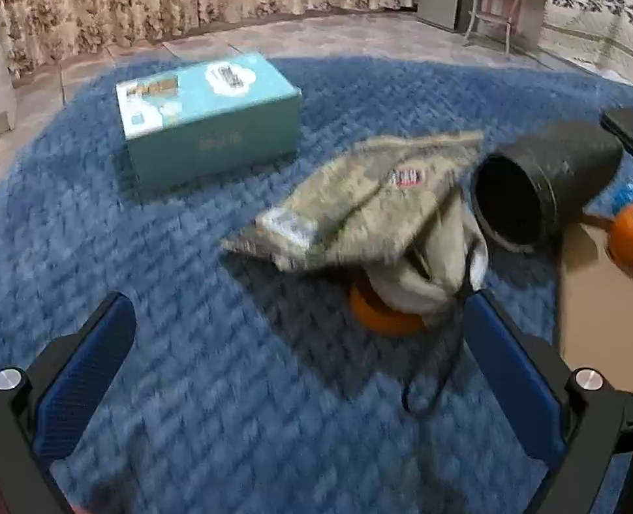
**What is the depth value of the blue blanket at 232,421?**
About 14.6 centimetres.

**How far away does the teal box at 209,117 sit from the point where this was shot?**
About 21.7 centimetres.

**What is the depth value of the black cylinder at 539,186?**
About 17.2 centimetres.

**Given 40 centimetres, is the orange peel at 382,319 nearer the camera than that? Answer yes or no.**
Yes.

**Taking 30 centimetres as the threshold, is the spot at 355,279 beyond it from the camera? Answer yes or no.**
No.

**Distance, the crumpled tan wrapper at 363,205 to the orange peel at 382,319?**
About 5.0 centimetres.

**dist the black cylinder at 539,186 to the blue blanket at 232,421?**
About 17.0 centimetres.

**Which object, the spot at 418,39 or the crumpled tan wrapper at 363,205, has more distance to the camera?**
The spot at 418,39.

